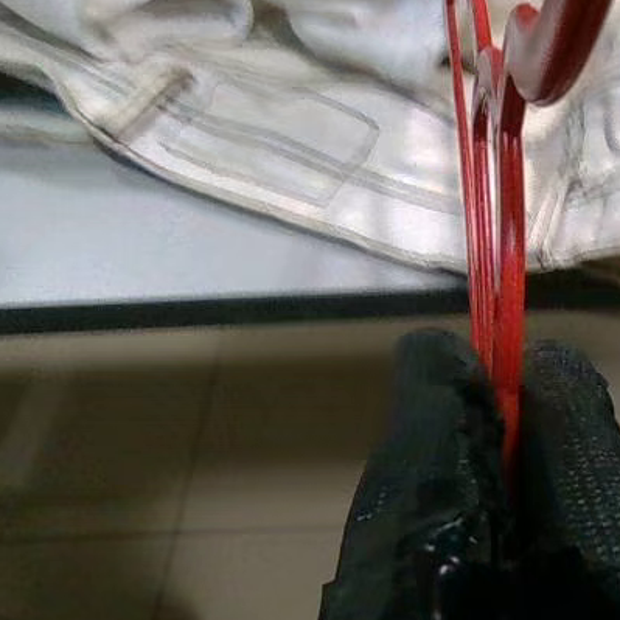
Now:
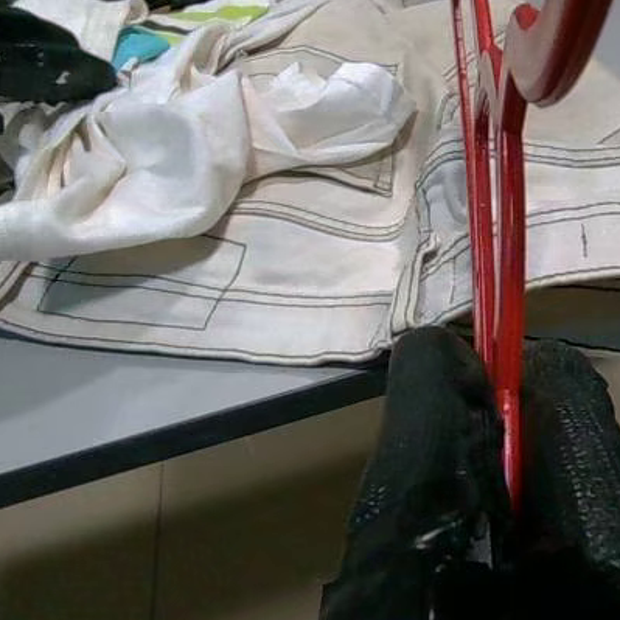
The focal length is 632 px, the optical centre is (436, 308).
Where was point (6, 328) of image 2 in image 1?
[134, 160]
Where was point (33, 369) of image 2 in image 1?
[153, 205]
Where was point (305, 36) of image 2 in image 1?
out of view
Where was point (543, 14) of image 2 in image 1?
on the gripper
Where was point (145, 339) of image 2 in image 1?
[264, 202]
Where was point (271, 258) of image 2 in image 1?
[402, 146]
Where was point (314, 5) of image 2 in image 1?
out of view
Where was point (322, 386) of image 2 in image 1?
[433, 292]
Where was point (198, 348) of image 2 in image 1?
[315, 224]
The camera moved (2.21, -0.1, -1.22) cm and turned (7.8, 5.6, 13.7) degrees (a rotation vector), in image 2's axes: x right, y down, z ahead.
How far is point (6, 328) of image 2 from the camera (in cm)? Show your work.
Same point in image 1: (134, 160)
Lens distortion: small
Corrected for the turn = (134, 160) rotated by (-7.8, -5.6, -13.7) degrees = (42, 328)
Parallax in x = 42 - 6 = 36 px
Pixels from centre = 42 - 436 = -394 px
Depth = (focal length * move right - pixels from centre * move ahead) / parallax = (632 * 2.21 - (-394) * (-1.22)) / 36 = (1396.72 - 480.68) / 36 = 916.04 / 36 = 25.4 cm
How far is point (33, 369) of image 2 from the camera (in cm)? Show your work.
Same point in image 1: (153, 205)
Lens distortion: small
Corrected for the turn = (153, 205) rotated by (-7.8, -5.6, -13.7) degrees = (71, 369)
Parallax in x = 71 - 33 = 38 px
Pixels from centre = 71 - 436 = -365 px
Depth = (focal length * move right - pixels from centre * move ahead) / parallax = (632 * 2.21 - (-365) * (-1.22)) / 38 = (1396.72 - 445.3) / 38 = 951.42 / 38 = 25.0 cm
